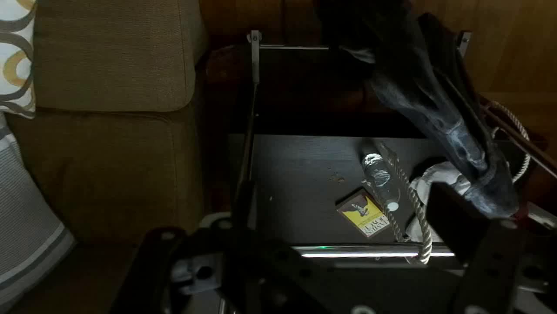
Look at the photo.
How far is the point at 117,131 from where the picture was taken?
1: 32.4 inches
2: 15.7 inches
=> 1
What distance separates the point at 484,54 from the point at 166,74?
1: 26.2 inches
2: 15.0 inches
3: 45.7 inches
=> 3
The point at 473,264 or the point at 166,74, which one's closer?
1: the point at 166,74
2: the point at 473,264
=> 2
how far away is the point at 484,54 from the camera in this shot
1: 48.0 inches
2: 104.6 inches
=> 1
Check which of the point at 231,155 and the point at 305,230 is farther from the camera.
1: the point at 305,230
2: the point at 231,155
=> 1
Camera distance of the point at 534,195?
1: 31.0 inches
2: 7.3 inches
3: 15.1 inches
4: 63.7 inches
=> 4
